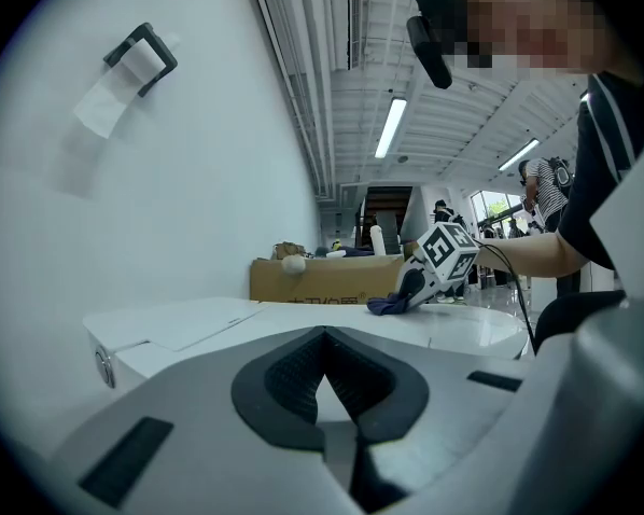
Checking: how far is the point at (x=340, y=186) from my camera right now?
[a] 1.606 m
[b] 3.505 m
[b]
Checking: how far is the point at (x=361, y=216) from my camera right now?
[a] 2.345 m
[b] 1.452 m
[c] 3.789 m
[c]
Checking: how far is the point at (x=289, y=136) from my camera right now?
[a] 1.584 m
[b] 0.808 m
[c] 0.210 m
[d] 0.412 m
[a]
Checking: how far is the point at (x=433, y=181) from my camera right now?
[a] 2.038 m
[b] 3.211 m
[b]
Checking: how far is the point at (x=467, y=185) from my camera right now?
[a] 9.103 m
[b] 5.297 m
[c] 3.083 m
[c]
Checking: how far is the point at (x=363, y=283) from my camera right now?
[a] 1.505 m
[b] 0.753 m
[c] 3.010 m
[b]
